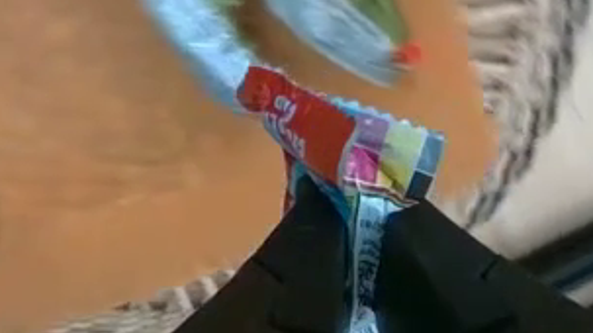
The surface at (478, 173) sits 316 mm from the camera.
Looking through the camera, the surface at (96, 230) is about 311 mm away.
From the lens, the surface at (386, 251) is about 87 mm away.
